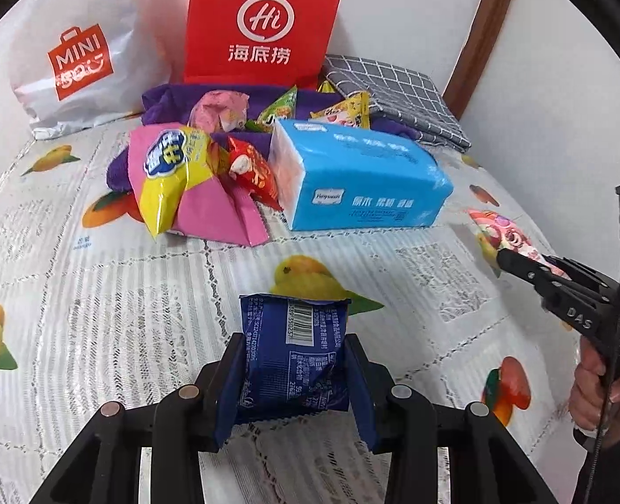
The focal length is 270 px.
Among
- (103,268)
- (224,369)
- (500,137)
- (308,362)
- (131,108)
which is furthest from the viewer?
(500,137)

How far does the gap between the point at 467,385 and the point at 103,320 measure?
238mm

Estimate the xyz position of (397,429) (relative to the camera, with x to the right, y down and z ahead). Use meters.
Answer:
(0.026, 0.049, 0.061)

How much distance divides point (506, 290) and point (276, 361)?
25.3 cm

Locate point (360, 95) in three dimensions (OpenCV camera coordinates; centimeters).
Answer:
(7.4, -22.2, 33.3)

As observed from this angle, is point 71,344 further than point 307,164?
No

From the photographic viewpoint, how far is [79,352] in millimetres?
101

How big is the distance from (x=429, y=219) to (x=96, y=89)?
44.4 cm

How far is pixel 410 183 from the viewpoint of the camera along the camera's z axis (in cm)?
20.7

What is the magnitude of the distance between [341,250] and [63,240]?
22.0cm

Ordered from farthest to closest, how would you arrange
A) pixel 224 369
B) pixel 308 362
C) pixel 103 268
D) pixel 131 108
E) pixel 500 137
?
pixel 500 137
pixel 131 108
pixel 103 268
pixel 308 362
pixel 224 369

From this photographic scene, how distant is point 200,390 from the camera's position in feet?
0.23

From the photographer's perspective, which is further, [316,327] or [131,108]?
[131,108]

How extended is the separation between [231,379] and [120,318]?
0.09 metres

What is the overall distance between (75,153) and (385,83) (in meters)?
0.57

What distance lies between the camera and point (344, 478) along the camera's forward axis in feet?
0.32

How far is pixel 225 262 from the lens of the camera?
0.17 meters

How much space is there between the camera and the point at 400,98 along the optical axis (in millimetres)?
474

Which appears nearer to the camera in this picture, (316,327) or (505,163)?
(316,327)

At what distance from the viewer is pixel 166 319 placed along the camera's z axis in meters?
0.13

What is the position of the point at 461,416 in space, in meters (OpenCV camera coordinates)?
(0.048, 0.049, 0.063)

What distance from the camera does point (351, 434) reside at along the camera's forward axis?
0.379 feet

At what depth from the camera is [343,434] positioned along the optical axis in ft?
0.38
